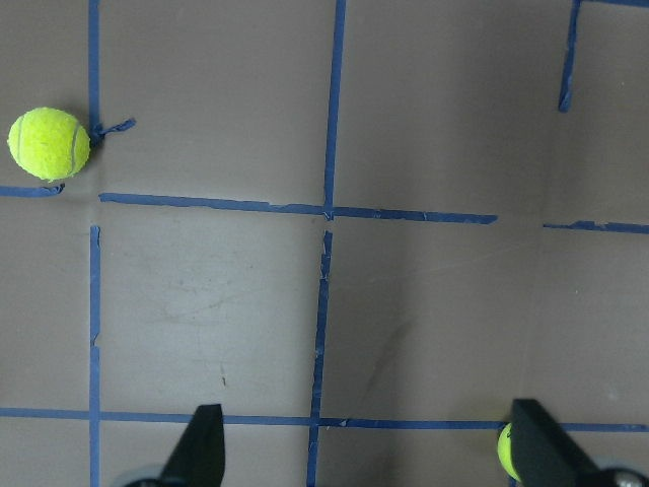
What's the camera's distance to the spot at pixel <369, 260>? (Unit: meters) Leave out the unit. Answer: 0.508
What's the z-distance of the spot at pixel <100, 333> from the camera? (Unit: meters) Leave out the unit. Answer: 0.500
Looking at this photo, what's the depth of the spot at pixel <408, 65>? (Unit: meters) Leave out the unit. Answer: 0.482
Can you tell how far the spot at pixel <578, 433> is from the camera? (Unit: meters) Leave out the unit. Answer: 0.556
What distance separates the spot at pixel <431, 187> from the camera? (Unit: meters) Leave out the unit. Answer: 0.502
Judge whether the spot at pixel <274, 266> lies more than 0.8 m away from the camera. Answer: no
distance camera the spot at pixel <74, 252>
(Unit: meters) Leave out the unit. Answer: 0.486
